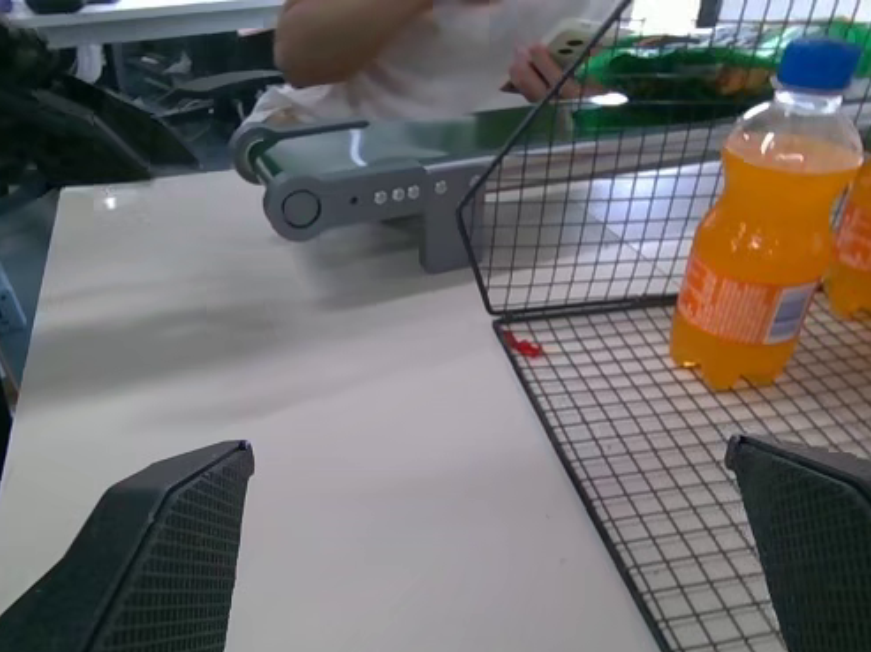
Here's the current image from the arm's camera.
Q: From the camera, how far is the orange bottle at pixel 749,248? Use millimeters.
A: 312 millimeters
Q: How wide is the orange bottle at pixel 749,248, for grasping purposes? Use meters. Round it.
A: 0.05 meters
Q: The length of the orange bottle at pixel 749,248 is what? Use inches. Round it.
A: 6 inches
